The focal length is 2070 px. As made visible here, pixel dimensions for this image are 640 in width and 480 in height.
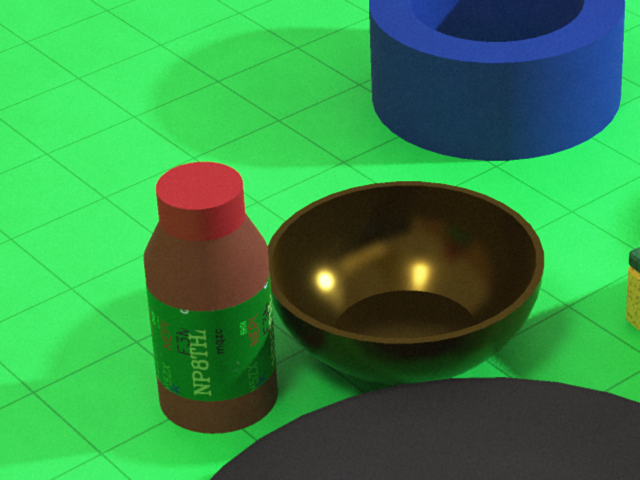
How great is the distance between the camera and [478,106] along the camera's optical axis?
0.869 metres

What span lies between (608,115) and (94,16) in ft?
0.861

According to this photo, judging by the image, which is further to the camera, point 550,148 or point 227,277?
point 550,148

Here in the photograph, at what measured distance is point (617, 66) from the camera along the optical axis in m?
0.895

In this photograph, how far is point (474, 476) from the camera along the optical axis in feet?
2.315

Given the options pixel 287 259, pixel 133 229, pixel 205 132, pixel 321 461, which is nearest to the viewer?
pixel 321 461

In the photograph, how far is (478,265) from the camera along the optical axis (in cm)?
79.5

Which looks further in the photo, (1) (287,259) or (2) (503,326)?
(1) (287,259)

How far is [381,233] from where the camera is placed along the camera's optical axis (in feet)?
2.642

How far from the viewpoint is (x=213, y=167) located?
0.717 m

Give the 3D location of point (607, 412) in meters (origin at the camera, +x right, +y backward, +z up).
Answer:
(0.098, -0.710, -0.059)

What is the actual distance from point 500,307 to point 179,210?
14.5cm

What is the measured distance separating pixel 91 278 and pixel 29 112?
136 millimetres

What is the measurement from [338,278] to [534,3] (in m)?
0.207

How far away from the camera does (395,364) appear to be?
725 mm

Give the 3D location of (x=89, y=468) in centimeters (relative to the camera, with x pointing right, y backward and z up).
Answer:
(-8.1, -73.0, -8.0)

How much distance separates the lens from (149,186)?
2.881 feet
